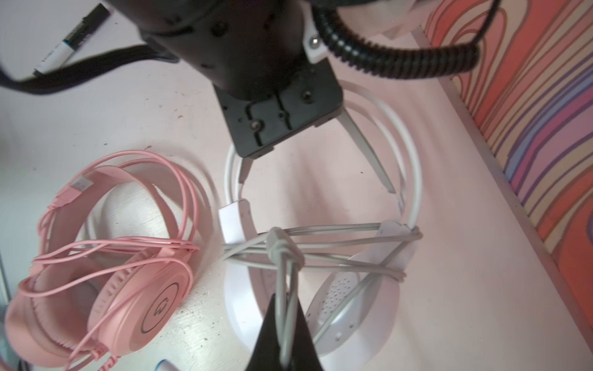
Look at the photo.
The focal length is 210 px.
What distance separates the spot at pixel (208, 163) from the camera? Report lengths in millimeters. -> About 315 mm
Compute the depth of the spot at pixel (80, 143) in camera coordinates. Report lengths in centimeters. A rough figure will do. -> About 31 cm
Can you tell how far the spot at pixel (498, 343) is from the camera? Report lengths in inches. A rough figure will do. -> About 11 in
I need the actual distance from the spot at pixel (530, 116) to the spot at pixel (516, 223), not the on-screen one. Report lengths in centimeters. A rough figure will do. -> About 15 cm
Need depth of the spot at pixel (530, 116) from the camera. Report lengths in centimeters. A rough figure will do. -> About 29 cm
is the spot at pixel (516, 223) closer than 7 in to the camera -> No
